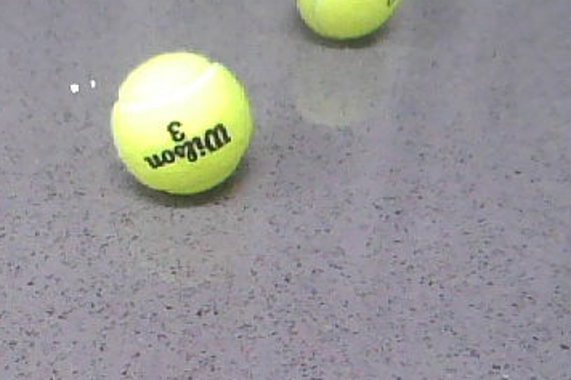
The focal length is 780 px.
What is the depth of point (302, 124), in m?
0.448
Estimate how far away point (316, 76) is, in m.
0.486
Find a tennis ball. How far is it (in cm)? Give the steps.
Position in the image: (183, 116)
Opposite edges: (111, 123), (252, 123)
Apparent span = 252 - 111 = 141 px
Physical span ≈ 6.8 cm
Depth = focal length · physical span / apparent span = 780 · 6.8 / 141 = 37.6 cm
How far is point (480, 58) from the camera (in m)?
0.493
